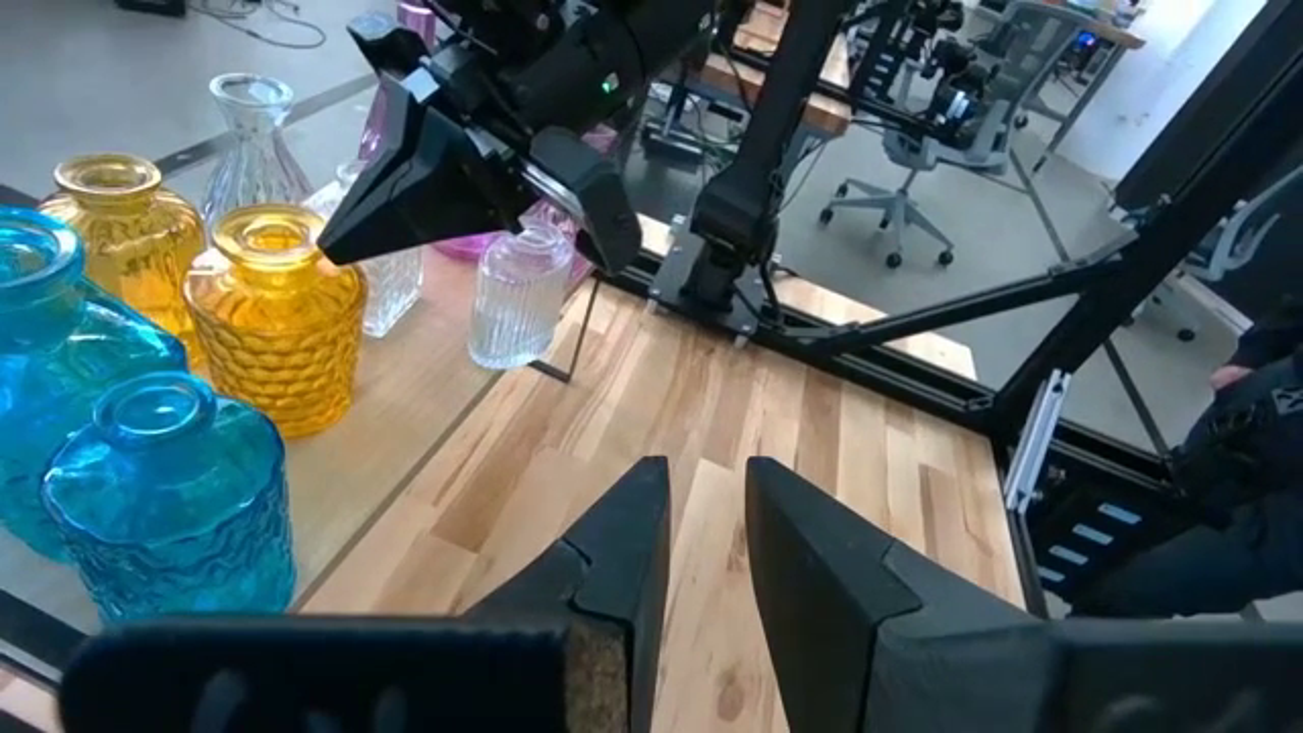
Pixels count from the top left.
Need the yellow vase at (273, 302)'s length. Answer in cm.
=> ~10.7 cm
The yellow vase at (273, 302) — depth? Answer in cm.
=> ~27.4 cm
